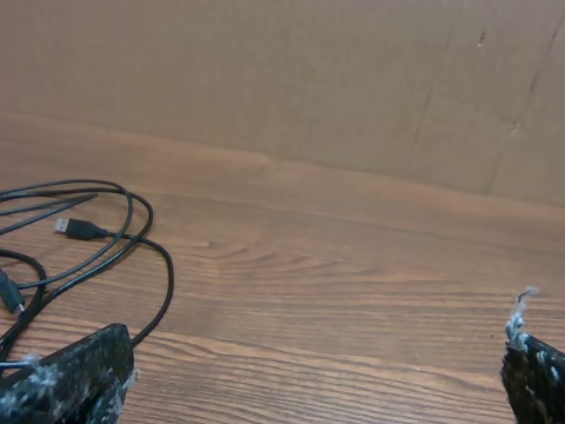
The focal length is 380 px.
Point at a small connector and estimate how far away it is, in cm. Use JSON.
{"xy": [80, 230], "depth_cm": 36.1}
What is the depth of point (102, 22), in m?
0.535
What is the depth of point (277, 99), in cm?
57.9
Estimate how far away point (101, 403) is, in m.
0.083
